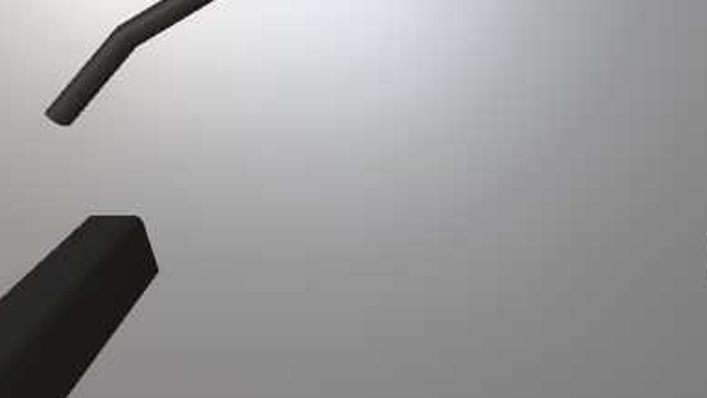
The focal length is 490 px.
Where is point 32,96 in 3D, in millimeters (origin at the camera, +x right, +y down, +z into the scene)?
(-69, -23, 117)

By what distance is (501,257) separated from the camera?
114 mm

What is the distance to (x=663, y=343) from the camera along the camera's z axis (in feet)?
0.376

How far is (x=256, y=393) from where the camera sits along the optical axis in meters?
0.127

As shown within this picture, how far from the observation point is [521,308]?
0.382 ft

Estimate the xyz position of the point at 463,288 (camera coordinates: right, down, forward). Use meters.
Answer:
(0.027, 0.021, 0.117)

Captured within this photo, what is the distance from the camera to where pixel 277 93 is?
112 mm

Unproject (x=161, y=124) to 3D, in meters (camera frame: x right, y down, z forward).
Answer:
(-0.042, -0.017, 0.116)

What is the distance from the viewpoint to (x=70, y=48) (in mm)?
114

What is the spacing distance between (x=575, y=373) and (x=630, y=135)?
60mm

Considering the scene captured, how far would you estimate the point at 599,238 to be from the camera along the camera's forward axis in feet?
0.364

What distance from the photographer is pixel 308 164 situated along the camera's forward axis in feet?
0.375

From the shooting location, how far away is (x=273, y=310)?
0.123 m
